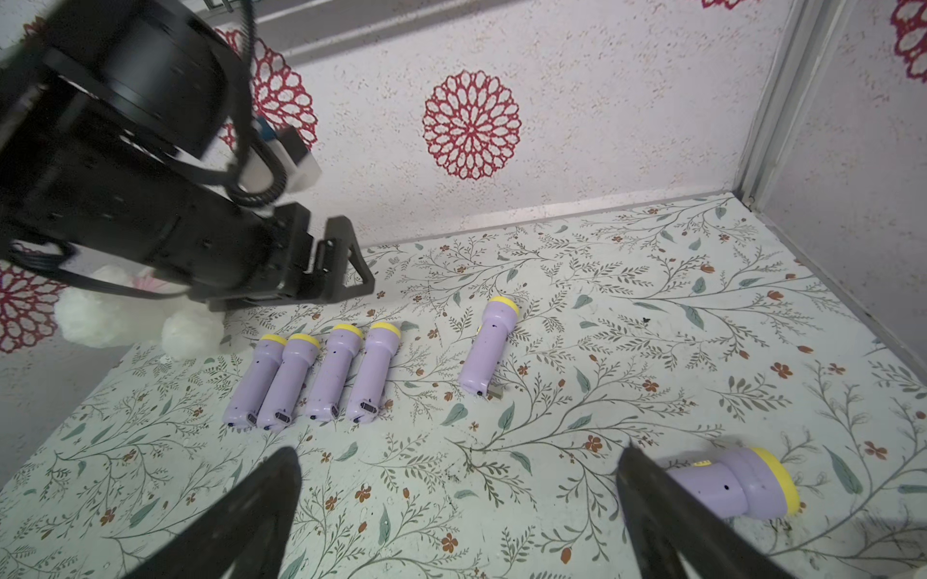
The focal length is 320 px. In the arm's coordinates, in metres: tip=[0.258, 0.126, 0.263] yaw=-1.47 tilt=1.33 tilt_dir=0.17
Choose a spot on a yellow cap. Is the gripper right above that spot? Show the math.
Yellow cap: pixel (780, 473)
Spot straight below the gripper: below the image
Gap right in the image ≈ 0.190 m
Gap up in the image ≈ 0.061 m
Image right, in the arm's axes = (cos(yaw), sin(yaw)) = (cos(-1.47), sin(-1.47)) = (0.101, -0.995)
Image up, in the arm's axes = (-sin(yaw), cos(yaw)) = (0.995, 0.101)
Move = gap right × image right + gap up × image up = 0.190 × (0.101, -0.995) + 0.061 × (0.995, 0.101) = (0.080, -0.183) m
Target = tip + move = (0.258, 0.126) + (0.080, -0.183) = (0.338, -0.057) m
Distance to move = √(0.080² + (-0.183)²) = 0.200 m
Lined up (within 0.02 m)? 0.200 ≥ 0.02, so no
